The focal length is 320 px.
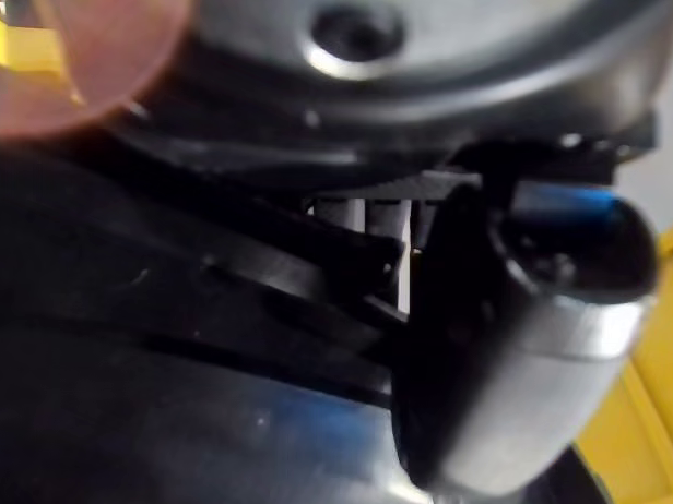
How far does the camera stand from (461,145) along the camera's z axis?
4.7 centimetres

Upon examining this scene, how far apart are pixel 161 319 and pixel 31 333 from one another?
24mm

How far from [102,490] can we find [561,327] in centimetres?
8.6

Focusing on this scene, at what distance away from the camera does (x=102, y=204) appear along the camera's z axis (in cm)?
6.7

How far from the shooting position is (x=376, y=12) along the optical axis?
0.126ft

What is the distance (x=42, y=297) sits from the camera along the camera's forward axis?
6.8 centimetres

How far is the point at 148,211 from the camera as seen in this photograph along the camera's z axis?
6.9 centimetres

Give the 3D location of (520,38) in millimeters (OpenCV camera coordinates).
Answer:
(22, -25, 39)

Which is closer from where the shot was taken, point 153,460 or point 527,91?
point 527,91

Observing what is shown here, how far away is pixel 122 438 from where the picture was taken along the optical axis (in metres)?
0.066

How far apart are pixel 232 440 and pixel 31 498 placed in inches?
1.46

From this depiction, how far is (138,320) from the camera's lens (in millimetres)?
71

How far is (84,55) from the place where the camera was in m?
0.045

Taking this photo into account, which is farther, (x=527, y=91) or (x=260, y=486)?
(x=260, y=486)

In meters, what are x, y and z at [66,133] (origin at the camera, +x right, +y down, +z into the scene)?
(-0.051, -0.022, 0.065)

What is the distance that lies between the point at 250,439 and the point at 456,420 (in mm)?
44

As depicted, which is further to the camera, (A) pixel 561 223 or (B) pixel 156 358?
(B) pixel 156 358

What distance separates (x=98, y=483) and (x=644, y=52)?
114 millimetres

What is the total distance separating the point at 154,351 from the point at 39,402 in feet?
0.071

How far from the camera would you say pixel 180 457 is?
6.6 cm

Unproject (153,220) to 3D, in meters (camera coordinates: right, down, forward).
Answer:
(-0.037, -0.006, 0.069)
